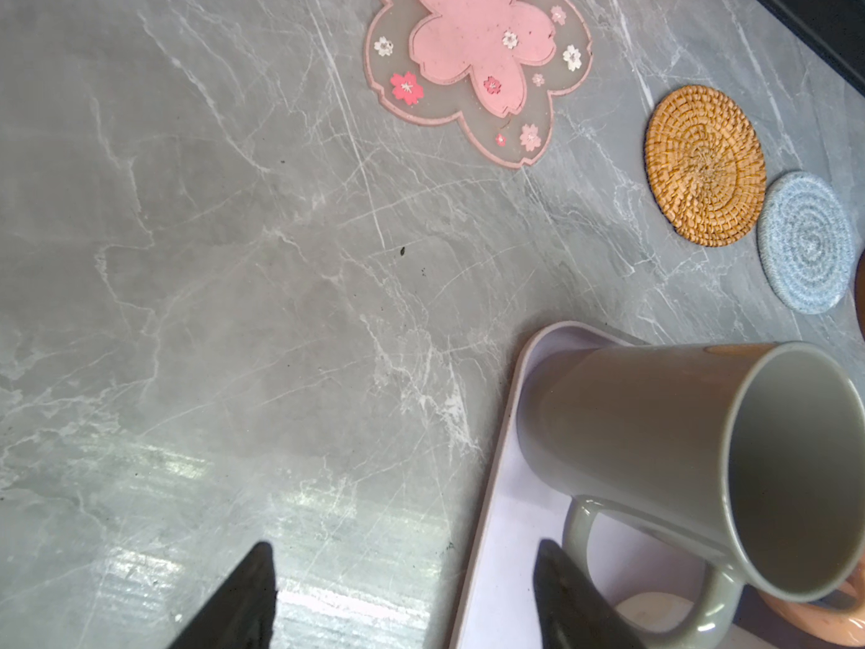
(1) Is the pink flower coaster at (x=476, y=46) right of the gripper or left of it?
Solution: Right
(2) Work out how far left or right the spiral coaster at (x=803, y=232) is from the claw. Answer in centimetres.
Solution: Right 31.2 centimetres
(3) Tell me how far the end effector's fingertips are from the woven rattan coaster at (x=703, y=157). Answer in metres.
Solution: 0.334 metres
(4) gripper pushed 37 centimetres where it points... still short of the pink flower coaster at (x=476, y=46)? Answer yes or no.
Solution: No
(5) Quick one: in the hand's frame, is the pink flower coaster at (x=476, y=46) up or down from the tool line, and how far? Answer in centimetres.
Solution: Up 11.6 centimetres
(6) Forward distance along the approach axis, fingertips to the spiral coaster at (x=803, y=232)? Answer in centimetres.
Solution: 25.5 centimetres
